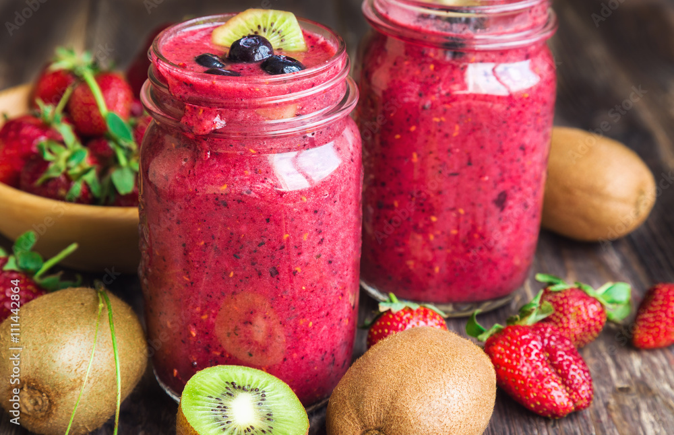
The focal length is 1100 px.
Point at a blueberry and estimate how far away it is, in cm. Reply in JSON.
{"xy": [282, 64], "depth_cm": 37.6}
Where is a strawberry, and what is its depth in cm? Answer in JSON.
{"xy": [536, 362], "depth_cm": 42.3}
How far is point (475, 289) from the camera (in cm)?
48.1
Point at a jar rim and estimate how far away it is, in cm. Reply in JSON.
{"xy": [249, 78], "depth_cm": 36.8}
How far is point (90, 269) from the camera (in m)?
0.495
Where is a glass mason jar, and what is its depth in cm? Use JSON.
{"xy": [251, 219], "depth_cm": 38.0}
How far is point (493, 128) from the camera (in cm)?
44.1
